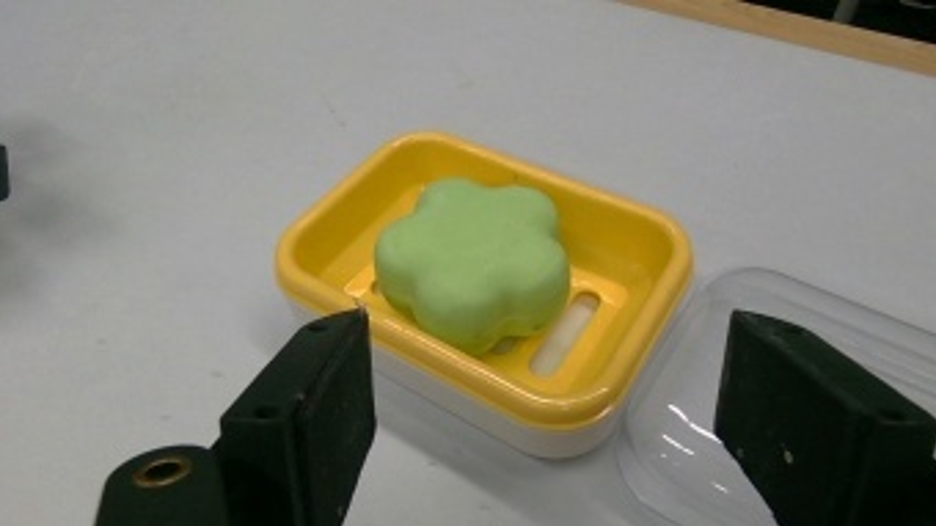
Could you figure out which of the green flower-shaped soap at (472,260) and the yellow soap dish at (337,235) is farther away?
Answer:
The yellow soap dish.
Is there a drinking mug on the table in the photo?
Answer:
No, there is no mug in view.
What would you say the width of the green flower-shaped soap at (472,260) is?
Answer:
6.2 centimetres.
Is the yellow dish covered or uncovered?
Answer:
Uncovered
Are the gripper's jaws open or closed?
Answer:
The gripper's jaws are open.
